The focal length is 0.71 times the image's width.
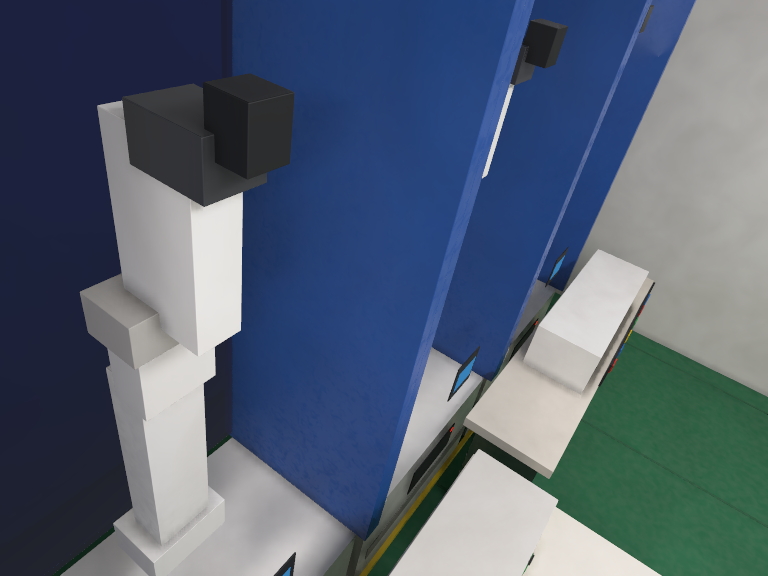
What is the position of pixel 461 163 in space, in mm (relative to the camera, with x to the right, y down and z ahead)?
(157, -253, 1114)

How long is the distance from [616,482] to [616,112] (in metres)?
2.01

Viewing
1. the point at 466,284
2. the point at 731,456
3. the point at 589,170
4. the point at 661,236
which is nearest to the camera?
the point at 466,284

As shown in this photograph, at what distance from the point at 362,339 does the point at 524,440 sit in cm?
109.9

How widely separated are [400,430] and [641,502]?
203.5 cm

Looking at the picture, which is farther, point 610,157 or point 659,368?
point 659,368

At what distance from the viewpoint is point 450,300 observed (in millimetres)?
2665

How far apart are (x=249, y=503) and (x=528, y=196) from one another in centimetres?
159.5

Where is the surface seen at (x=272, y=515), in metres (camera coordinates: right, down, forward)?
(-0.406, 0.829, 1.999)

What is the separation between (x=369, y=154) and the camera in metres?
1.24

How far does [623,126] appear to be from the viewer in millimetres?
2886

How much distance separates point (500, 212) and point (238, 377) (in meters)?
1.25

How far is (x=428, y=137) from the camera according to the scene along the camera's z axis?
1132 mm

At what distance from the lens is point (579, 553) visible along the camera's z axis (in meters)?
1.76

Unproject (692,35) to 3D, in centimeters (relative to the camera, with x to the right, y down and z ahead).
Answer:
(182.4, -149.3, 324.5)

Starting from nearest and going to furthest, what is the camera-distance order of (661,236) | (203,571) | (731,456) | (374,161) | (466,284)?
(374,161) < (203,571) < (466,284) < (731,456) < (661,236)

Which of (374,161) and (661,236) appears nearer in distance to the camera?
(374,161)

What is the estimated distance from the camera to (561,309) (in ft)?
8.65

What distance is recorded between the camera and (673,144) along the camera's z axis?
3543 millimetres

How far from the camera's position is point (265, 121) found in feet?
2.22

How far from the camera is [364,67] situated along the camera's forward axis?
1149 mm

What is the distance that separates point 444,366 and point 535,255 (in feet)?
2.57

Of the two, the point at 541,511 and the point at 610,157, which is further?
the point at 610,157
